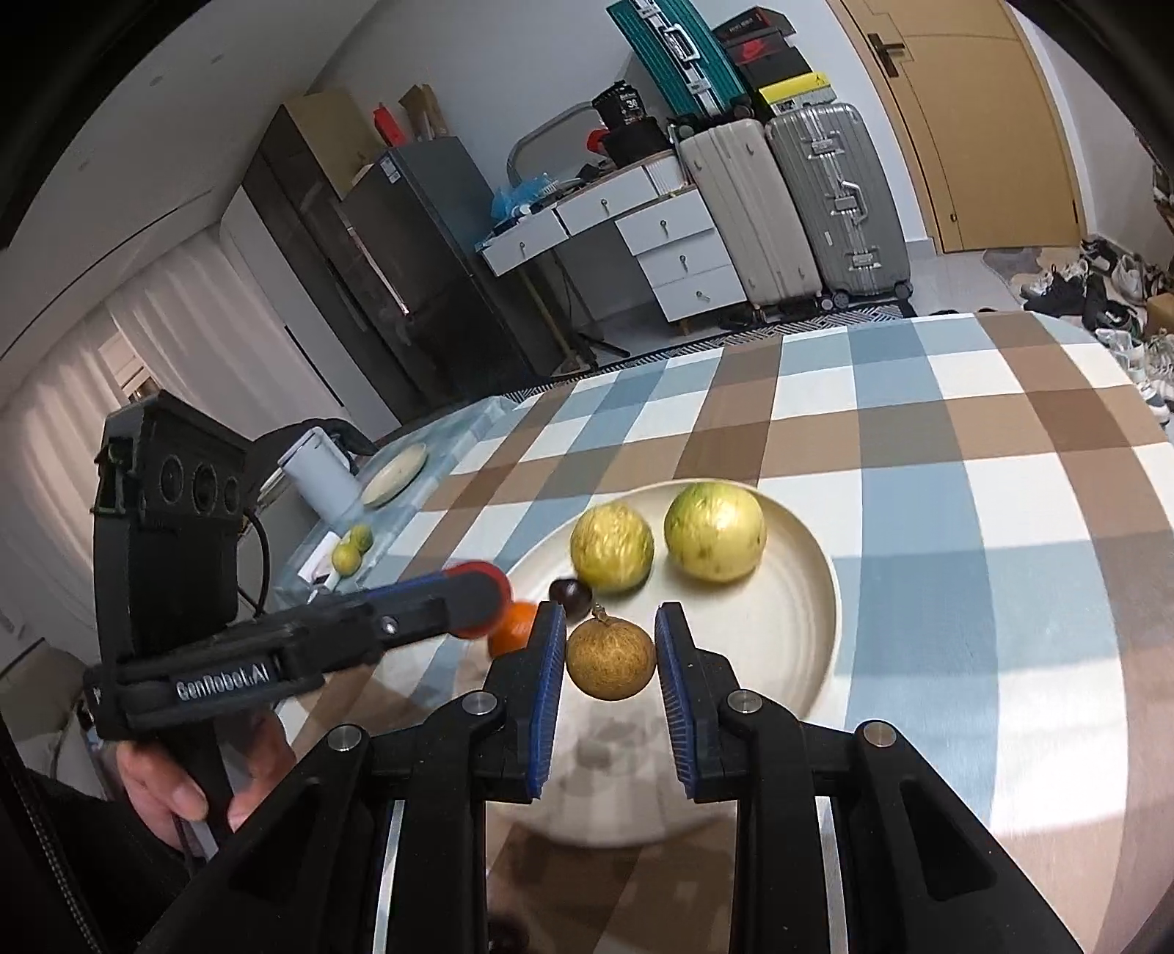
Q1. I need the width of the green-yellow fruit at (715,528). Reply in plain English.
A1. The green-yellow fruit at (715,528) is approximately 4.8 centimeters in width.

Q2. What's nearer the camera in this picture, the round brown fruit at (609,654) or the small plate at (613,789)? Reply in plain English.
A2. Weighing the round brown fruit at (609,654) against the small plate at (613,789) for camera distance, the nearer is the round brown fruit.

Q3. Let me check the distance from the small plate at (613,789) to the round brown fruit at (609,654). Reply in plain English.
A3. The 3D distance between the small plate at (613,789) and the round brown fruit at (609,654) comes to 9.6 centimeters.

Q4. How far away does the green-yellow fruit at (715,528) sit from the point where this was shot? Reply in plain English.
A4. The green-yellow fruit at (715,528) sits 19.5 centimeters from the camera.

